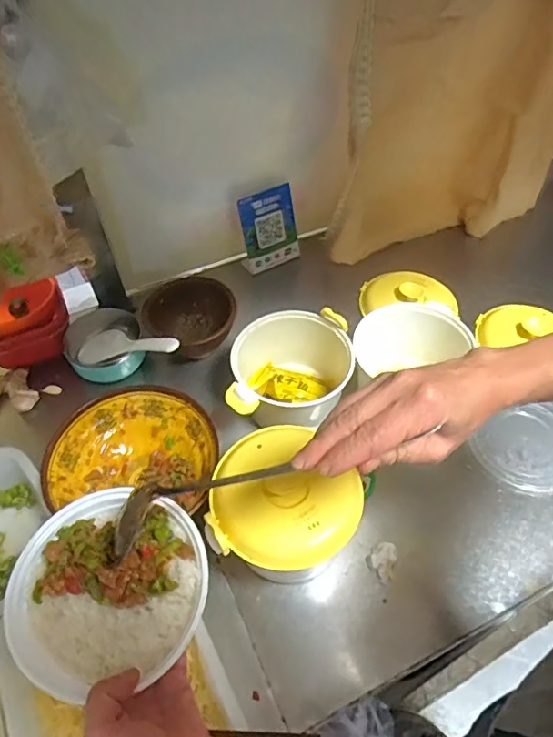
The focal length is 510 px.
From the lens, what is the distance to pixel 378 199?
3.412 ft

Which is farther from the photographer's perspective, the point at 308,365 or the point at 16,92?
the point at 308,365

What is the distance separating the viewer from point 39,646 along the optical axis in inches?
16.41

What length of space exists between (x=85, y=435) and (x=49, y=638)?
340mm

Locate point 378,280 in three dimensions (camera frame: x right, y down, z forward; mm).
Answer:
(191, -164, 961)

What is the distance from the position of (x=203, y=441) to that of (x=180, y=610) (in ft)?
1.011

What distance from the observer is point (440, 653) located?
600mm

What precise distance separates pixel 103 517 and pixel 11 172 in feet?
1.484

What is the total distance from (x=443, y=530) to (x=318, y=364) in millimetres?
308

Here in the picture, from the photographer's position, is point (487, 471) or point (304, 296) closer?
point (487, 471)

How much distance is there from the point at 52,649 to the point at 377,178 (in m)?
0.907

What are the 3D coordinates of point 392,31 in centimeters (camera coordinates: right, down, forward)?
(17.6, -51.2, 78.2)

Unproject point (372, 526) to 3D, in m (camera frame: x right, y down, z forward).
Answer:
(0.128, 0.210, 0.686)

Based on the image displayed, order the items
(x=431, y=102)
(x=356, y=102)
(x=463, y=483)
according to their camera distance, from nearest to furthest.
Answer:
(x=463, y=483) → (x=356, y=102) → (x=431, y=102)

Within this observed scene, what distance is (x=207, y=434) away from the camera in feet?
2.363

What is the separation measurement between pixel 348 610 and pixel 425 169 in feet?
2.692

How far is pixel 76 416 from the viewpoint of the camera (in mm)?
721

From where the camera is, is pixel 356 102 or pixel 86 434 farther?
pixel 356 102

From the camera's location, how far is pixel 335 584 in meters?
0.653

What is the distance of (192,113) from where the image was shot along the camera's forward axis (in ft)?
3.730

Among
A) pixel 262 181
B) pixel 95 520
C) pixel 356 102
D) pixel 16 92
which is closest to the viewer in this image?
pixel 95 520

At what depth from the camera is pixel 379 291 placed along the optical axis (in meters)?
0.945

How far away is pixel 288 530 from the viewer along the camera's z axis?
0.555 m
